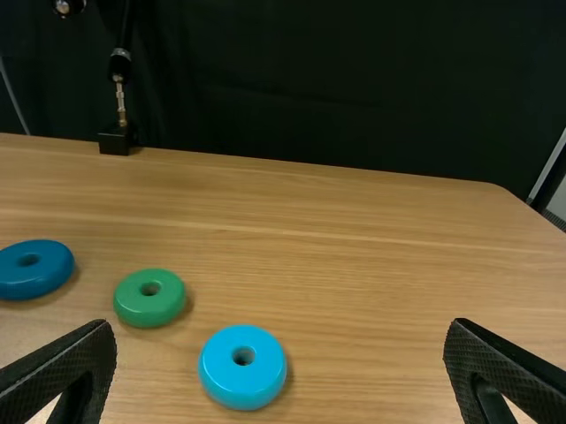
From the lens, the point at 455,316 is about 33 cm away.
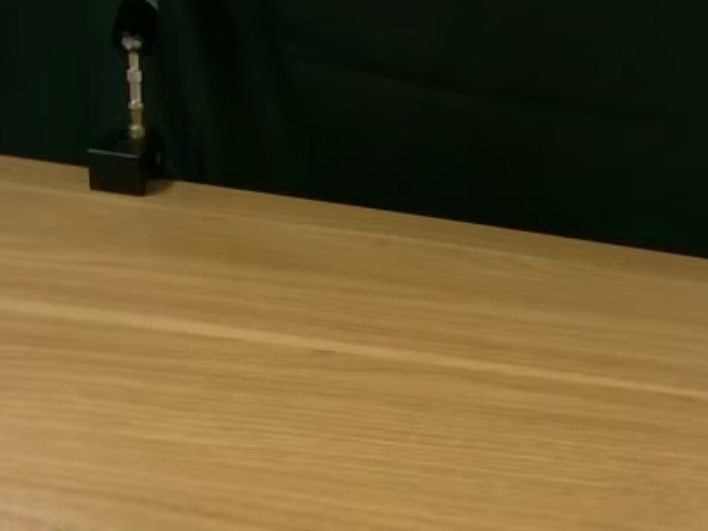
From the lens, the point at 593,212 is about 72 cm away.
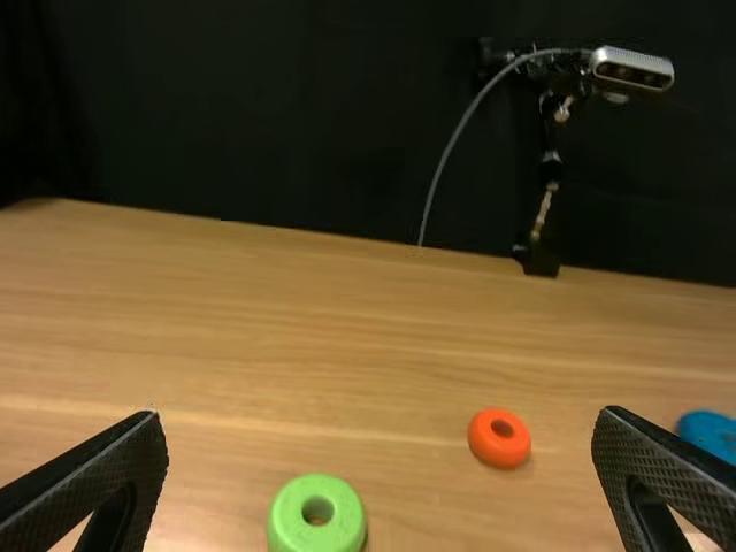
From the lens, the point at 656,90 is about 46 cm away.
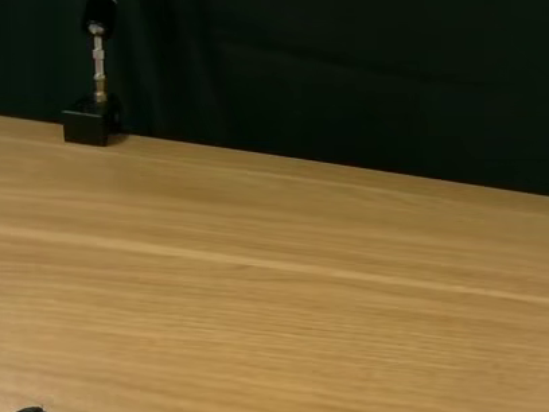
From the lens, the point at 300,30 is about 67 cm away.
